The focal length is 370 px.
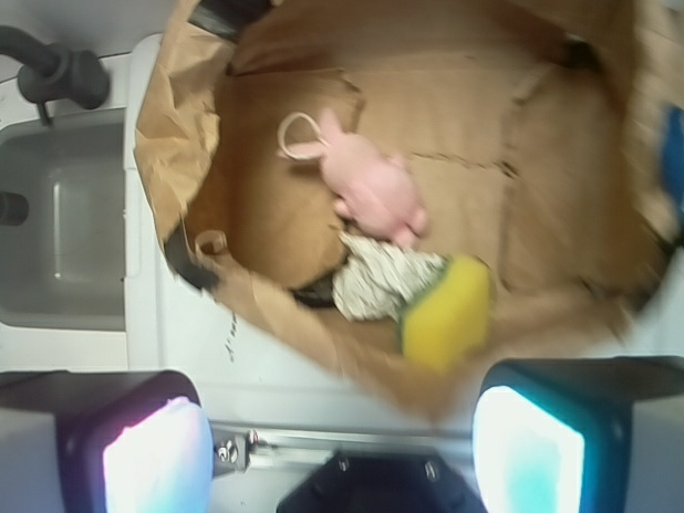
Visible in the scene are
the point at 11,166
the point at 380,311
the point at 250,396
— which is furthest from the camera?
the point at 11,166

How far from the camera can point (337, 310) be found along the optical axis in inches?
9.31

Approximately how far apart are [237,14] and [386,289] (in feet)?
0.502

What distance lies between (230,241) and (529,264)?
0.663 feet

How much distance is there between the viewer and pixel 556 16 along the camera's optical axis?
193mm

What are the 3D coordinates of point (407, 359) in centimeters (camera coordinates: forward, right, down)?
(17.4, 3.2, 4.9)

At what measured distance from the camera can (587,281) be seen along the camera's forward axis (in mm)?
226

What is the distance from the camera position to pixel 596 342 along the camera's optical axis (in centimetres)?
12.9

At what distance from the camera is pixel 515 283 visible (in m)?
0.240

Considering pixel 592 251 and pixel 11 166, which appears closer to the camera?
pixel 592 251

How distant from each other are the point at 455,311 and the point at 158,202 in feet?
0.470

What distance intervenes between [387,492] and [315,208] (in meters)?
0.197

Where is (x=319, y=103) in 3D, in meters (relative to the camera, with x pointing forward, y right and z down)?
(0.251, -0.015, -0.106)

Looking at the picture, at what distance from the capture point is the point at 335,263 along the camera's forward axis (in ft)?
0.756

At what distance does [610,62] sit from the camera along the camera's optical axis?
196 mm

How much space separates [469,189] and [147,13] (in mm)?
265

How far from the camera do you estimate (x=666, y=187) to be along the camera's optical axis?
0.439 feet

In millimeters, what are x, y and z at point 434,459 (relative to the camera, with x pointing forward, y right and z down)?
(243, 63, 138)

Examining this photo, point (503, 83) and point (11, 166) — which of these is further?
point (11, 166)

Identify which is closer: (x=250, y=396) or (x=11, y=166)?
(x=250, y=396)

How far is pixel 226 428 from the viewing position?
10.37 inches

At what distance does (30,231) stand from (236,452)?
0.311m

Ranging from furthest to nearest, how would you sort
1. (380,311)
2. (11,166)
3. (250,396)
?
1. (11,166)
2. (250,396)
3. (380,311)
